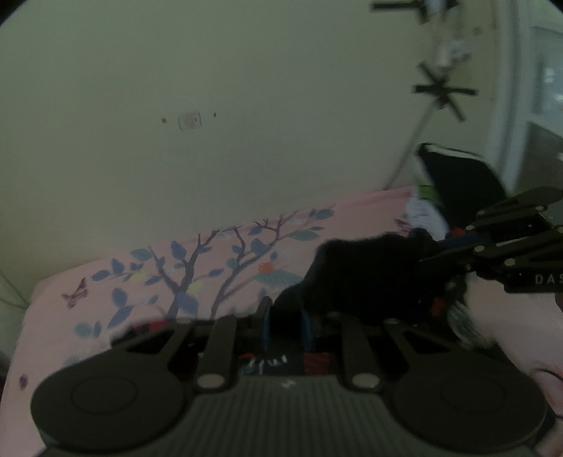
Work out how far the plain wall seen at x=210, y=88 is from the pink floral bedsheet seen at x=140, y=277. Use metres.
~0.338 m
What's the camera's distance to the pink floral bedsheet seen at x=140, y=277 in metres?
~0.372 m
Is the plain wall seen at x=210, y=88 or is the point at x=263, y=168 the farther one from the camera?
the point at x=263, y=168
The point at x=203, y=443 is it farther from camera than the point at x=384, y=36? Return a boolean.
false
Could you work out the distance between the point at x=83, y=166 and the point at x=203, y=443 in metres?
~0.520 m
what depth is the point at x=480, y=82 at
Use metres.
~0.478 m
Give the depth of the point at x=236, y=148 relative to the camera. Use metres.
~0.455 m
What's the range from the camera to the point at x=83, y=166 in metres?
~0.363 m
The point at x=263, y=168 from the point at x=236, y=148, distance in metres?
~0.069 m
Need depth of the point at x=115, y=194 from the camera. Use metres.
~0.417 m
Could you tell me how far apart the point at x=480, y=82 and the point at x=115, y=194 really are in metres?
~0.947 m
